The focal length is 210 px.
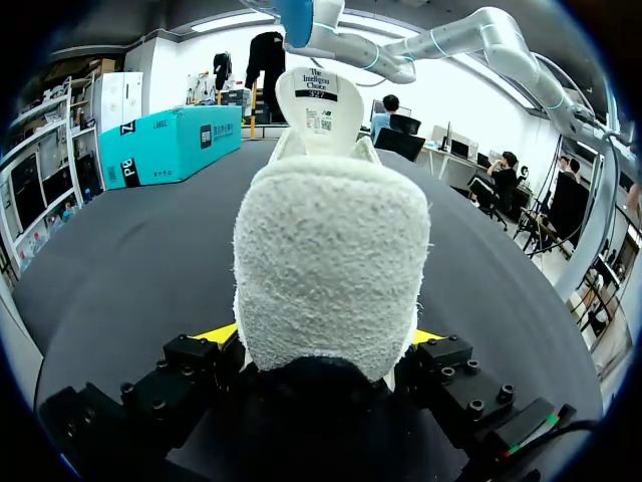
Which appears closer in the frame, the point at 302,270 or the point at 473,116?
the point at 302,270

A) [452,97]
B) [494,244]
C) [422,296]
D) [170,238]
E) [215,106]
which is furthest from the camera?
[452,97]

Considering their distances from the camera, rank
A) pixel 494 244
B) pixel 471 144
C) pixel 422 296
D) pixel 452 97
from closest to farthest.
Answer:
pixel 422 296
pixel 494 244
pixel 452 97
pixel 471 144

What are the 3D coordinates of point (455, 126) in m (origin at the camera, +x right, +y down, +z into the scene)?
(2.333, -2.048, 2.625)

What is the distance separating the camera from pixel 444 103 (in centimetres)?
242.6

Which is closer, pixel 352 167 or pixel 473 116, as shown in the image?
pixel 352 167

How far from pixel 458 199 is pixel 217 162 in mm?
626

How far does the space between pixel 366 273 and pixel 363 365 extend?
34 millimetres

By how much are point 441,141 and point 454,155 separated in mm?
325

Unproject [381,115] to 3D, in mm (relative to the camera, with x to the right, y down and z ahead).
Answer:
(622, -1293, 1757)

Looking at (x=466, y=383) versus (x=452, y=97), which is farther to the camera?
(x=452, y=97)

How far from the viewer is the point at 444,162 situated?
2.61 m

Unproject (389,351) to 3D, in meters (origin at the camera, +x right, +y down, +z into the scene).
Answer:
(0.024, 0.036, 0.062)

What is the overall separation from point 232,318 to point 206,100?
3.69m

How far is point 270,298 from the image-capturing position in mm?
58

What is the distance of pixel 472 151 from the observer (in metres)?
2.69

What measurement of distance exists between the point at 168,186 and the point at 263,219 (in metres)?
0.42

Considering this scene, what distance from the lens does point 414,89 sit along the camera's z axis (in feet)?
7.74

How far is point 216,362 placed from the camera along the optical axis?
66 millimetres

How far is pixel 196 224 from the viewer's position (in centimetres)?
22.9

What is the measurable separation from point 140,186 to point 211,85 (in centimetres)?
331.8

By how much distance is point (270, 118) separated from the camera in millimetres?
2285

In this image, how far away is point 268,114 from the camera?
224.9 centimetres
